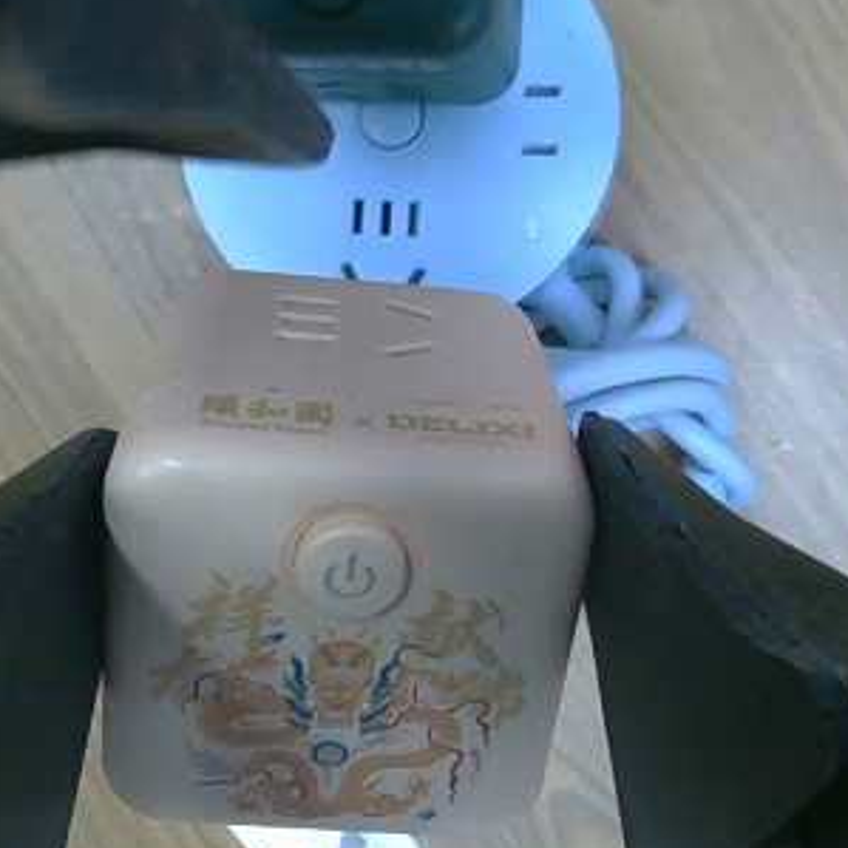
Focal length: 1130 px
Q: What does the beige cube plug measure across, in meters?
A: 0.053 m
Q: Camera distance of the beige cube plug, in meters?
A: 0.123 m
